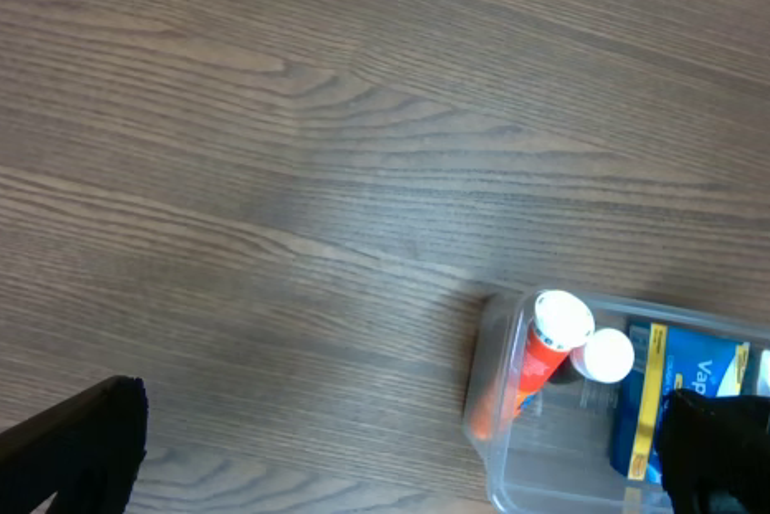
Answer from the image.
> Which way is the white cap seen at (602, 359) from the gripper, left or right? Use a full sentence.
Relative to the end effector, the white cap seen at (602, 359) falls on the right.
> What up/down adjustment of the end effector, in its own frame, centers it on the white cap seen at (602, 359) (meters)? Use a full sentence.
The up/down move of the end effector in its own frame that lines it up with the white cap seen at (602, 359) is 0.127 m down.
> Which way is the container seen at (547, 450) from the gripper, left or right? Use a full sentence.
Relative to the end effector, the container seen at (547, 450) falls on the right.
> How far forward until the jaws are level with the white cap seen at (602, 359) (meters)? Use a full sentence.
For the fingertips to be even with the white cap seen at (602, 359), the arm must advance 0.160 m.
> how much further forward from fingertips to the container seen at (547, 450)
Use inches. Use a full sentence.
The along-axis distance from the fingertips to the container seen at (547, 450) works out to 8.5 in.
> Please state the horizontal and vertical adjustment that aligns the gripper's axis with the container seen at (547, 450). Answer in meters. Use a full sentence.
In the end effector's frame, pointing the fingers straight at the container seen at (547, 450) calls for a shift of 0.112 m right and 0.264 m down.
